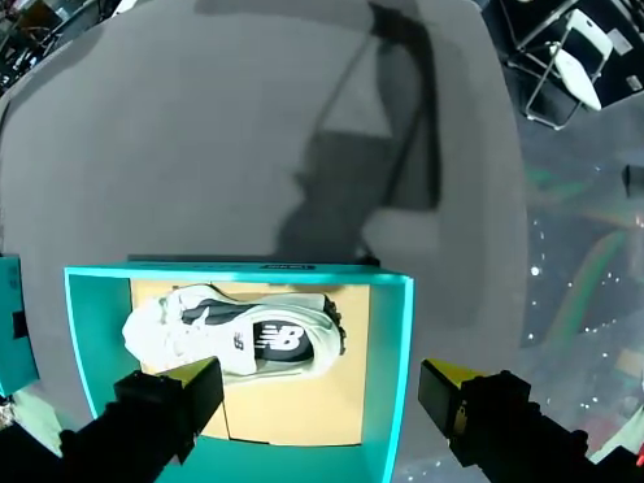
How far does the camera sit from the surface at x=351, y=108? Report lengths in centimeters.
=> 36.7
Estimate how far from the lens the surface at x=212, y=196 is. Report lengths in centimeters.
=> 35.6
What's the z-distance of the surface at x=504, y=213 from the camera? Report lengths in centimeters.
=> 37.3
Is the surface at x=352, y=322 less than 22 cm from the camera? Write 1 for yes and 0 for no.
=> 0
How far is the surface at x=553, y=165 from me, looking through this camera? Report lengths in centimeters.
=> 117.6
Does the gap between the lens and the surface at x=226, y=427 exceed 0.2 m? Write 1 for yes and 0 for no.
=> 1
